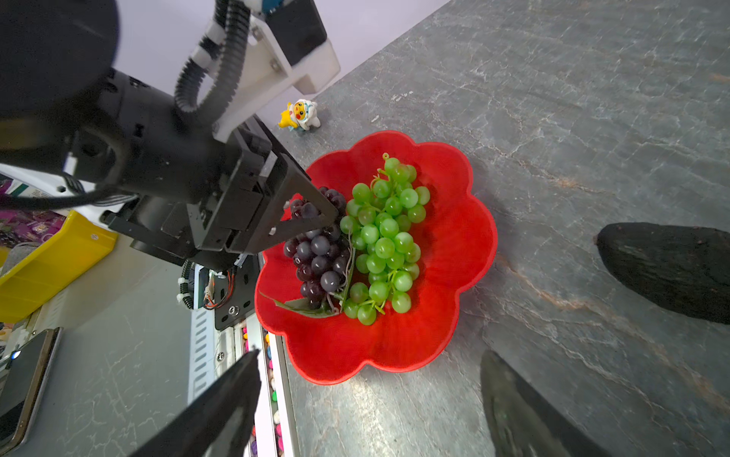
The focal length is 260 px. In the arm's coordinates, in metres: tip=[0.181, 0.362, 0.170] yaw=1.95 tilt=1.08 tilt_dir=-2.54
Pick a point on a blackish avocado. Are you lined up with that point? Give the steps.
Blackish avocado: at (670, 262)
Where the gripper would land, going straight down: (436, 381)
Gap right in the picture ≈ 0.164 m
Gap up in the picture ≈ 0.057 m
Picture right, in the arm's axes = (cos(yaw), sin(yaw)) = (cos(1.95), sin(1.95)) = (-0.370, 0.929)
Picture up, in the arm's axes = (-sin(yaw), cos(yaw)) = (-0.929, -0.370)
Move = gap right × picture right + gap up × picture up = 0.164 × (-0.370, 0.929) + 0.057 × (-0.929, -0.370) = (-0.114, 0.131) m
New position = tip + move = (0.181, 0.362) + (-0.114, 0.131) = (0.067, 0.493) m
Length of the move = √((-0.114)² + 0.131²) = 0.174 m
Lined up (within 0.02 m)? 0.174 ≥ 0.02, so no
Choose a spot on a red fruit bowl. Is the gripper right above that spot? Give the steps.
Red fruit bowl: at (333, 345)
Where the gripper would land, going straight down: (436, 381)
Gap right in the picture ≈ -0.087 m
Gap up in the picture ≈ 0.028 m
Picture right, in the arm's axes = (cos(yaw), sin(yaw)) = (cos(1.95), sin(1.95)) = (-0.370, 0.929)
Picture up, in the arm's axes = (-sin(yaw), cos(yaw)) = (-0.929, -0.370)
Move = gap right × picture right + gap up × picture up = -0.087 × (-0.370, 0.929) + 0.028 × (-0.929, -0.370) = (0.006, -0.091) m
New position = tip + move = (0.181, 0.362) + (0.006, -0.091) = (0.187, 0.271) m
Length of the move = √(0.006² + (-0.091)²) = 0.091 m
Lined up (within 0.02 m)? 0.091 ≥ 0.02, so no
